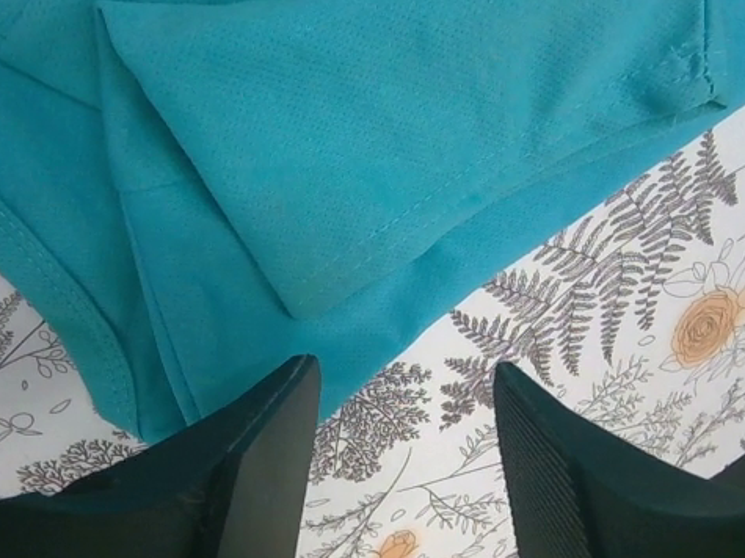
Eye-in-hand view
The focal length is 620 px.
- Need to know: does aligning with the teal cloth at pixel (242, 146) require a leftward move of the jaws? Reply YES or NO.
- YES
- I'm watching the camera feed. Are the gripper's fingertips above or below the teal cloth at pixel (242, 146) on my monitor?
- The gripper's fingertips appear below the teal cloth at pixel (242, 146) in the frame.
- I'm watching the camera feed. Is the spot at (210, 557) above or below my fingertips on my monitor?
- In the photo, the spot at (210, 557) is below the fingertips.
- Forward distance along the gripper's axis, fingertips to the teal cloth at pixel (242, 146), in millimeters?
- Looks like 35 mm.
